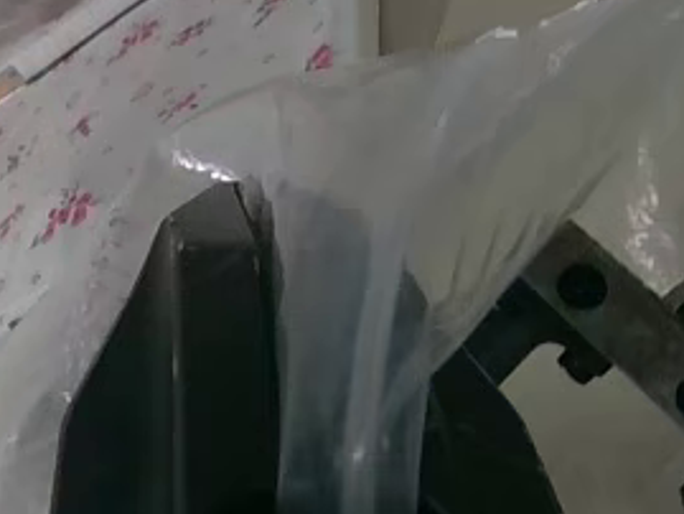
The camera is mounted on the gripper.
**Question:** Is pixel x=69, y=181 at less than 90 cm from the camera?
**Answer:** Yes.

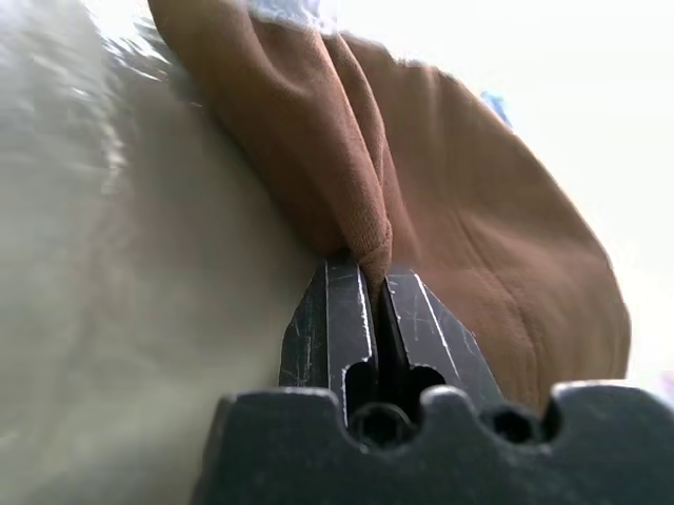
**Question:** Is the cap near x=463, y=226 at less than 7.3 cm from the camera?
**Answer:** No.

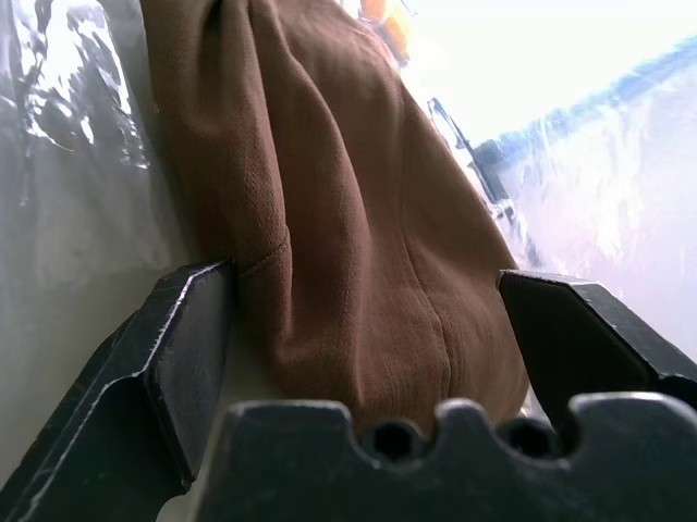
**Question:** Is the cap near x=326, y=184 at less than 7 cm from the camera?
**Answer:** No.

